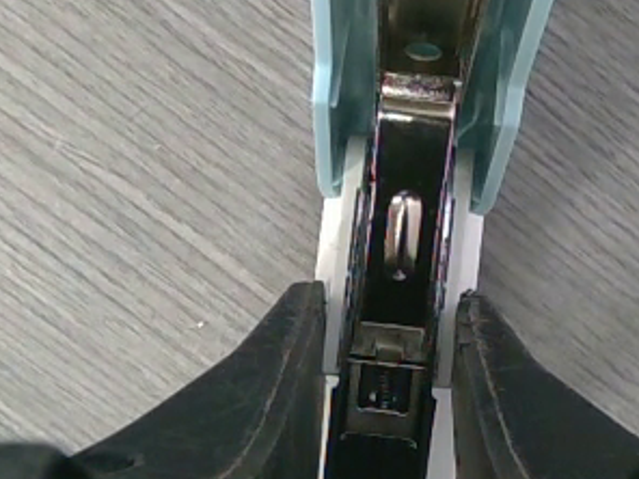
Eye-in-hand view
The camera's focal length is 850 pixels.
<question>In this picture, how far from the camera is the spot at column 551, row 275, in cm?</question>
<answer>16.5</answer>
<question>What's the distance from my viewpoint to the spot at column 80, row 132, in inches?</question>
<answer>6.8</answer>
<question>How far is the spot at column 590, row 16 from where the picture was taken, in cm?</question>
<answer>15.6</answer>
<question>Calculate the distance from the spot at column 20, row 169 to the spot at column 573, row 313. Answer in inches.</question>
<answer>4.5</answer>
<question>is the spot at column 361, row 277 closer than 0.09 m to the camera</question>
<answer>no</answer>
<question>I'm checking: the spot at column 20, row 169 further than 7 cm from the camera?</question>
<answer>yes</answer>
